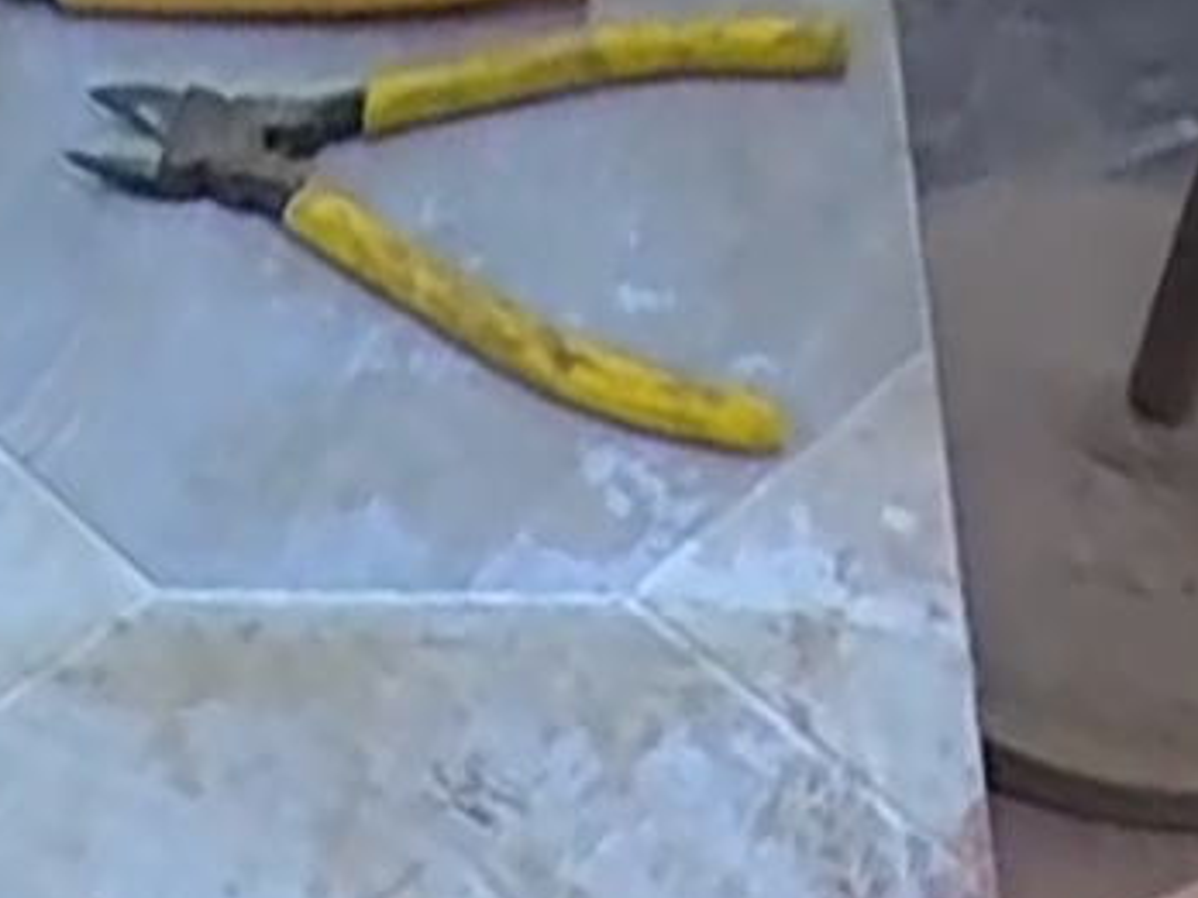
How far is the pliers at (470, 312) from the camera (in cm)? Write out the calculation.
Opposite edges: (68, 157), (842, 27)
True size across the view ≈ 15.4 cm
Apparent size = √((842 − 68)² + (157 − 27)²) = 785 px
Focal length ≈ 2560 px
Distance = focal length × true size ÷ apparent size = 2560 × 15.4 ÷ 785 = 50.2 cm
